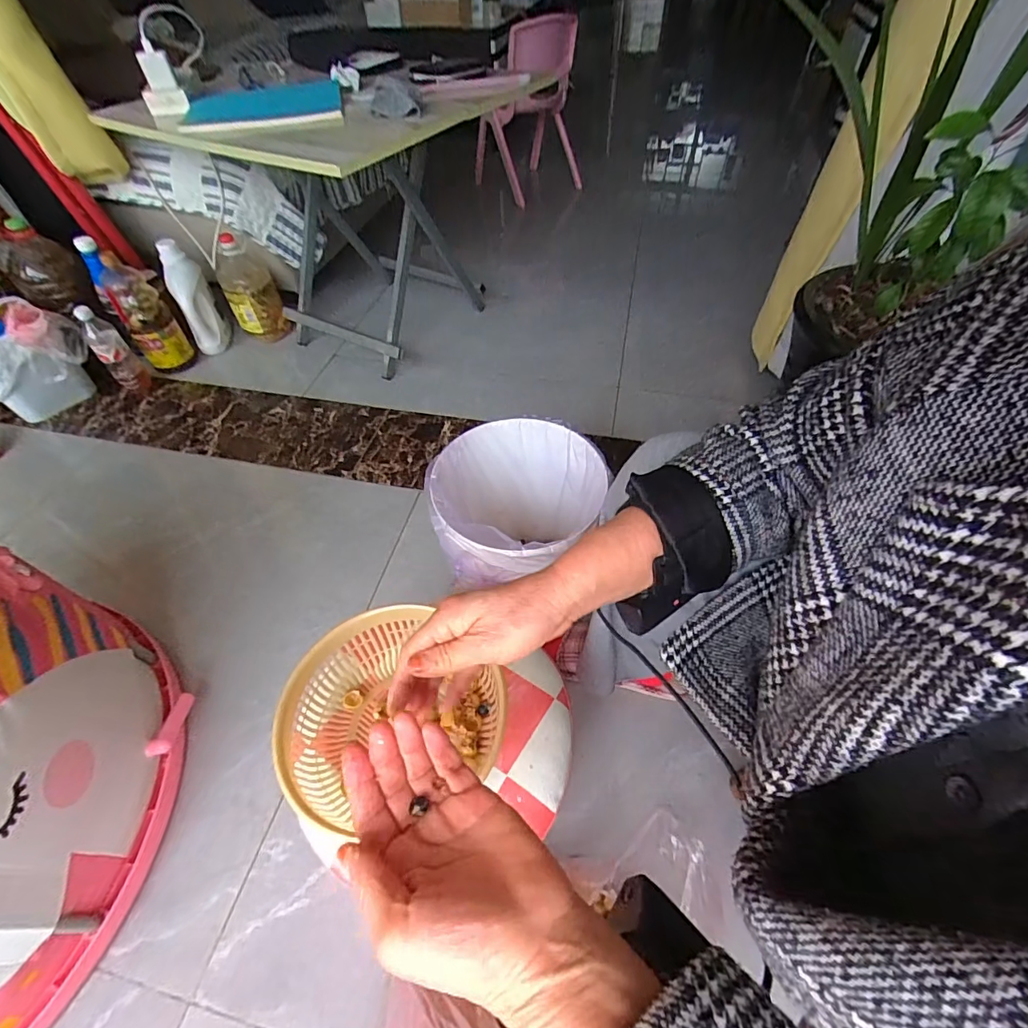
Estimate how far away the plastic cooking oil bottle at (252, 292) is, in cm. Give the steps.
Endpoints: (222, 231), (274, 341)
True span ~ 33.9 cm
Apparent span = sqrt((274 - 222)**2 + (341 - 231)**2) = 122 px
Focal length ~ 480 px
Depth = focal length * true span / apparent span = 480 * 33.9 / 122 = 133.4 cm
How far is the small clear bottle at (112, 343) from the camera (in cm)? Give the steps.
Endpoints: (77, 306), (145, 392)
True span ~ 27.1 cm
Apparent span = sqrt((145 - 77)**2 + (392 - 306)**2) = 110 px
Depth = focal length * true span / apparent span = 480 * 27.1 / 110 = 118.3 cm
